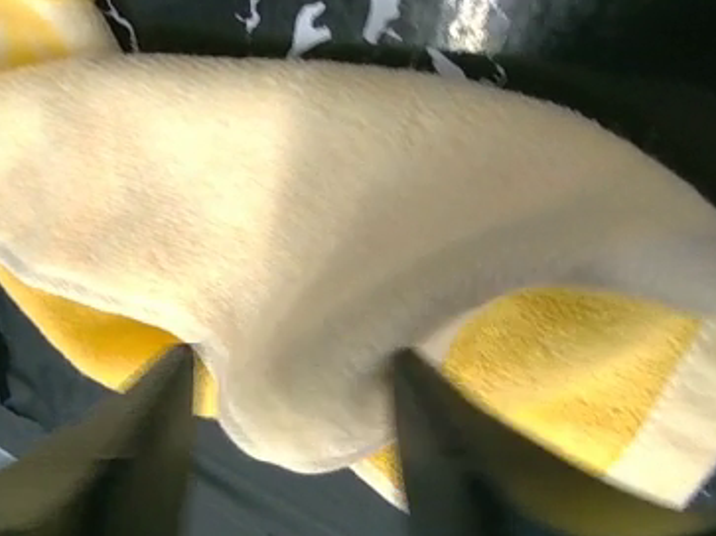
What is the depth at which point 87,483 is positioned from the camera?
8.1 centimetres

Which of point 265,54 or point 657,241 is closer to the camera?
point 657,241

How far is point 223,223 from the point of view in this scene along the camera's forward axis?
0.170 metres

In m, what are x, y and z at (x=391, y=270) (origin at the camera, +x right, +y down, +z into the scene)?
(0.006, 0.001, 0.147)

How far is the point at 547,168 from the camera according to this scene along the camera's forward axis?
0.439 ft

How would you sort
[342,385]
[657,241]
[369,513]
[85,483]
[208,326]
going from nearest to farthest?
[85,483]
[657,241]
[342,385]
[208,326]
[369,513]

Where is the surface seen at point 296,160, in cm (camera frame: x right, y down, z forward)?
(-1.3, -2.2, 15.7)

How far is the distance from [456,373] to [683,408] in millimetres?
48

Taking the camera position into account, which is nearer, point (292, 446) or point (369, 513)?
point (292, 446)

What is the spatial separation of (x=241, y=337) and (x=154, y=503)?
0.066 m

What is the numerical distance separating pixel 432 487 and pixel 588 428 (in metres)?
0.080

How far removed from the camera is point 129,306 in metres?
0.191

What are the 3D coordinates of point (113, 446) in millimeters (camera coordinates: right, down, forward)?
(-30, 22, 93)

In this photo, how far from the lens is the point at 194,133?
0.166m

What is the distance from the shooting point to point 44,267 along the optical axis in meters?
0.195

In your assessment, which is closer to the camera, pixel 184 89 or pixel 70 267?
pixel 184 89

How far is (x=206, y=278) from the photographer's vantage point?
0.177 meters

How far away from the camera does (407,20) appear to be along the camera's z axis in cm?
15.3

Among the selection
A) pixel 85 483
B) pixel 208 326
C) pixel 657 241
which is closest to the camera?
pixel 85 483

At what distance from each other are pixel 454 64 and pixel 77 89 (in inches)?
3.48

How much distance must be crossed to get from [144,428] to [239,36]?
0.104 metres

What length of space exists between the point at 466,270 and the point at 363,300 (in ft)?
0.072

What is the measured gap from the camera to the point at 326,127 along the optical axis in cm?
15.3
